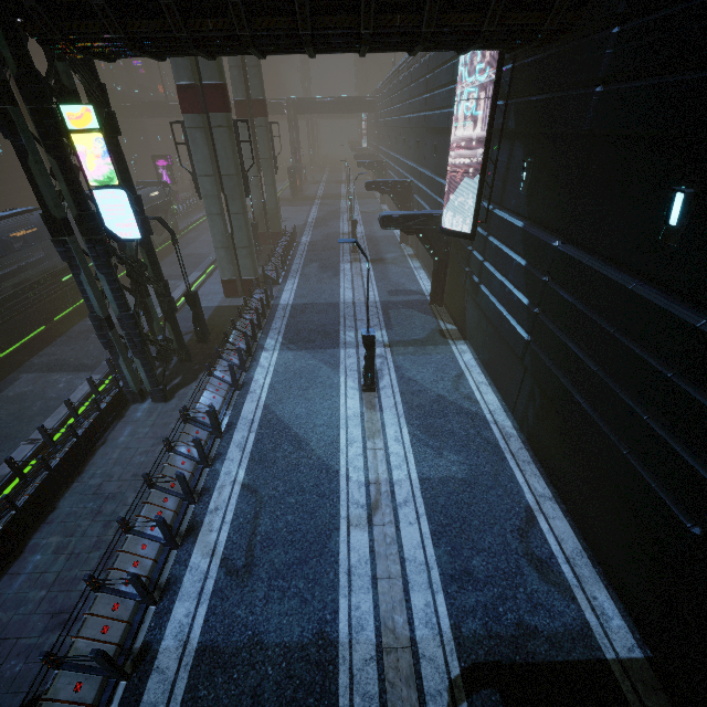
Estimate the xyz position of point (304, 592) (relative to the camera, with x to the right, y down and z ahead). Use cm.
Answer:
(-107, 521, 770)

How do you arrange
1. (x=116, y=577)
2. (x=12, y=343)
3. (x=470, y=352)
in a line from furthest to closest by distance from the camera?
(x=12, y=343) > (x=470, y=352) > (x=116, y=577)

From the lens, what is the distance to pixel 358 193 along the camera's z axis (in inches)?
2058

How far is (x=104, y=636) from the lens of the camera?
670 centimetres

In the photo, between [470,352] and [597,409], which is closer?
[597,409]

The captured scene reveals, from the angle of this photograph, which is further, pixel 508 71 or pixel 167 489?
pixel 508 71

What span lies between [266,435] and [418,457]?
492 cm

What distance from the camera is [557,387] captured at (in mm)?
9078

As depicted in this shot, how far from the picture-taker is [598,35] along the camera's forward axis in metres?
7.28

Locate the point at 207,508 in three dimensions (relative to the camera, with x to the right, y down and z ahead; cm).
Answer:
(-391, 415, 945)

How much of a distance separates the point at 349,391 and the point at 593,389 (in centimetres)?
792

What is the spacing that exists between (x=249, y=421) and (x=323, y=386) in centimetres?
309

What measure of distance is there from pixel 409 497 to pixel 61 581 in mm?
8369

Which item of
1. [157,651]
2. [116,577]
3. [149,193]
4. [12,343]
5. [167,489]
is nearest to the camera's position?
[157,651]

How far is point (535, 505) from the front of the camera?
9336 mm

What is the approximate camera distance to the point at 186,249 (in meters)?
33.8

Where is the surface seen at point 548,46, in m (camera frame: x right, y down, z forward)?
(5.08, -7.98, 9.20)

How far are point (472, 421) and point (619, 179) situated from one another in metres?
7.71

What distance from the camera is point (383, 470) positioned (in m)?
10.4

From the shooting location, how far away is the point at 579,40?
26.0 feet

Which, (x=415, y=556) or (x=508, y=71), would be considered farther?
(x=508, y=71)

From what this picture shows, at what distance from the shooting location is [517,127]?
35.1 ft

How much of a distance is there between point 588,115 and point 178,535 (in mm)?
13548
